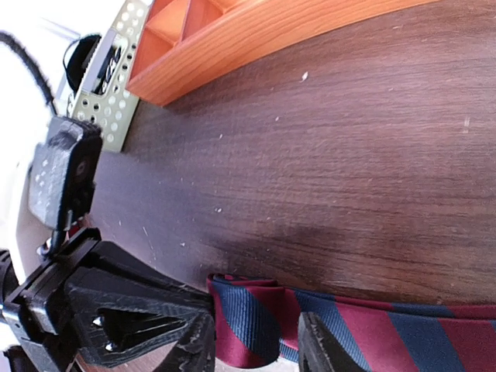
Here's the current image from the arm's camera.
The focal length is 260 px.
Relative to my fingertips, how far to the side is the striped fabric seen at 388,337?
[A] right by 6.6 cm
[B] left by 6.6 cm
[A]
